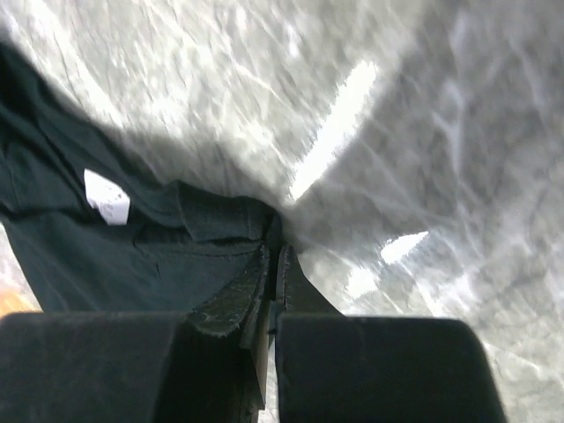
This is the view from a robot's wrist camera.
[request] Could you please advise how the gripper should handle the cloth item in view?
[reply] Pinch it gently but firmly by a fold and lift slowly so it doesn't slip or snag.
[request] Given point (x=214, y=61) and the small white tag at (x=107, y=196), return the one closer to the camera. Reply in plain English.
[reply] From the camera's viewpoint, the closer of point (x=214, y=61) and the small white tag at (x=107, y=196) is point (x=214, y=61).
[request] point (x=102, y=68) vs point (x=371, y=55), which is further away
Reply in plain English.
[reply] In this photo, of point (x=102, y=68) and point (x=371, y=55), the more distant one is point (x=102, y=68).
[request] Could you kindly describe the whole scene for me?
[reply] A dark, crumpled piece of fabric lies on a glossy grey surface with a pale marbled pattern, and light reflects off that surface in bright streaks. A small white label is visible on the fabric. Two black gripper fingers reach in from the bottom of the view, right by the edge of the cloth.
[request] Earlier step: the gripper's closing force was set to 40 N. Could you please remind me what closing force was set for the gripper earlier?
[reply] 40 N
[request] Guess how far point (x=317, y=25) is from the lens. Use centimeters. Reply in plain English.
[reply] Along the camera's viewing axis, point (x=317, y=25) is 9.6 cm out.
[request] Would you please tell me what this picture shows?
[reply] It shows a dark piece of fabric with a small white tag lying on a shiny, grey marbled surface, with black gripper fingers at the bottom edge.
